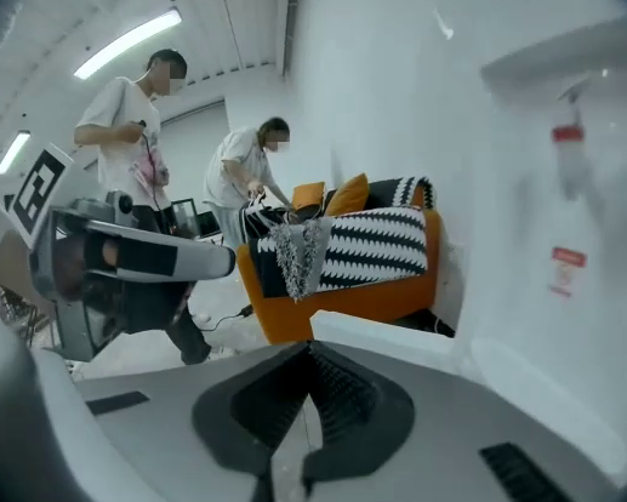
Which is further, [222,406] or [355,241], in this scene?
[355,241]

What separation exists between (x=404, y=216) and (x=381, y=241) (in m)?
0.114

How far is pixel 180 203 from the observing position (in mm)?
2201

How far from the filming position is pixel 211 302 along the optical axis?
134.0 cm

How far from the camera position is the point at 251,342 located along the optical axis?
2.836 ft

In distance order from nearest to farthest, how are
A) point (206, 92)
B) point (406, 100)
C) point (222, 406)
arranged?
point (222, 406)
point (406, 100)
point (206, 92)

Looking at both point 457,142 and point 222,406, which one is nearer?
point 222,406

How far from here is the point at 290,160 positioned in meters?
2.433

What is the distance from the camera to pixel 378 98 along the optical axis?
670 mm

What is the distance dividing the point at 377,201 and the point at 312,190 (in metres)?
1.279

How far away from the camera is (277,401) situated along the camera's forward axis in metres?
0.073

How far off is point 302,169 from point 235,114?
140.6 centimetres

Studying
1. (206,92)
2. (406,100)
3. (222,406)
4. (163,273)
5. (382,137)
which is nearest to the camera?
(222,406)

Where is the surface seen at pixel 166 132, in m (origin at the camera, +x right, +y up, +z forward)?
(-2.444, 1.970, 2.245)

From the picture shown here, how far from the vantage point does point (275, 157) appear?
7.991ft

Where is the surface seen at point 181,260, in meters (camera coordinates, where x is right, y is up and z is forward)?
(-0.084, -0.006, 0.102)

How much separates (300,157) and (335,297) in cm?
240.0

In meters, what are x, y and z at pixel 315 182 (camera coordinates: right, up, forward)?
(0.028, 0.824, 2.119)

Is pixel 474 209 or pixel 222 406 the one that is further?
pixel 474 209

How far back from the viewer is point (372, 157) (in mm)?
885

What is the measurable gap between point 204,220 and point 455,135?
2.958 m

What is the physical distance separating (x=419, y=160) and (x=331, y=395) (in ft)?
2.466

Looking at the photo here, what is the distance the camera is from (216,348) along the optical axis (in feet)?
2.772
